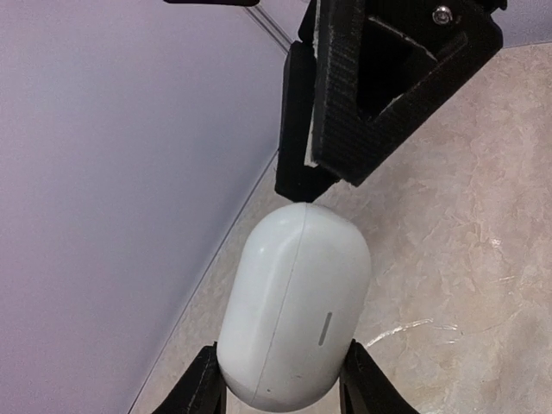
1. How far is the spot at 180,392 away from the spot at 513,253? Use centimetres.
31.8cm
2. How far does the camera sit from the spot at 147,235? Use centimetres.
58.4cm
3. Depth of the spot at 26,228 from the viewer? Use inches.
17.0in
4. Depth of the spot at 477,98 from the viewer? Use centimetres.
38.0cm
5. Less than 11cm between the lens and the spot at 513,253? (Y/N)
N
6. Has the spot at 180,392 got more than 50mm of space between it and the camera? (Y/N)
Y
